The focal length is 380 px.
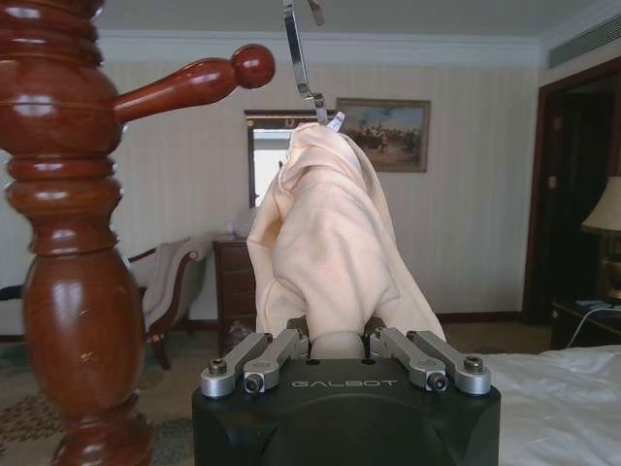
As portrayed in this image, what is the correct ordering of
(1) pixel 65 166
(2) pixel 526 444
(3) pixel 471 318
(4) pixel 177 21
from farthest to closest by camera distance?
(3) pixel 471 318
(4) pixel 177 21
(2) pixel 526 444
(1) pixel 65 166

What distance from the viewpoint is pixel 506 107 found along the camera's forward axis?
333.5 cm

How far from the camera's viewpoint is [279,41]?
3.140 metres

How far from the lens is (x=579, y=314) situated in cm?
209.7

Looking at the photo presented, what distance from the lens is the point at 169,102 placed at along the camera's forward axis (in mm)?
273

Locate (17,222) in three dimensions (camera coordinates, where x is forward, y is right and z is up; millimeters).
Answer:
(3213, -2498, 129)

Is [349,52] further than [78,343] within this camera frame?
Yes

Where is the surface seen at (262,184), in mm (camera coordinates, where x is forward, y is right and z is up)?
(3214, -419, 446)

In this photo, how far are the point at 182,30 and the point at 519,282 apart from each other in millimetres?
3653

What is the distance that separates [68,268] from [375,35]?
3408 millimetres

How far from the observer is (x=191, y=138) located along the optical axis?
10.545ft

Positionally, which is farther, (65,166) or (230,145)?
(230,145)

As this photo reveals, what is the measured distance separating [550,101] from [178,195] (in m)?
3.261

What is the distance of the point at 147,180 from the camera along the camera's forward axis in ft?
10.629

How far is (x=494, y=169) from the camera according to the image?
340.4cm

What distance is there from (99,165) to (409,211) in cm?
330.3

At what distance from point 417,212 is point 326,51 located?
1.576 metres

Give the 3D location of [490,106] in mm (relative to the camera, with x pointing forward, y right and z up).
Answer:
(3327, 1558, 1153)

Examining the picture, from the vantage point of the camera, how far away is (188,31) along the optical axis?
3.031m

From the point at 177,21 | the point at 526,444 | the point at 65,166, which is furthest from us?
the point at 177,21

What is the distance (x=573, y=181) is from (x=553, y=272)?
802 millimetres

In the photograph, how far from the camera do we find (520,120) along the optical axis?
11.015ft
